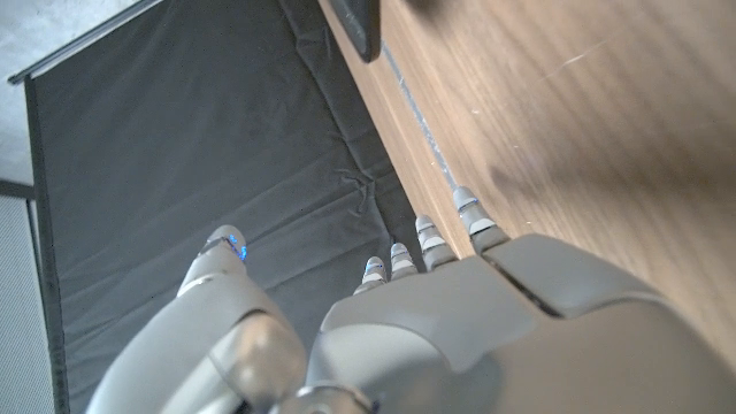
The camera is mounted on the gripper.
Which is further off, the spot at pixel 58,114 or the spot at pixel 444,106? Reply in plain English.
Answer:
The spot at pixel 58,114 is more distant.
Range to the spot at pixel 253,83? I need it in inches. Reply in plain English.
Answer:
Its depth is about 25.7 in.
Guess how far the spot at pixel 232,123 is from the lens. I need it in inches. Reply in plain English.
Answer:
The camera is 25.0 in from the spot at pixel 232,123.
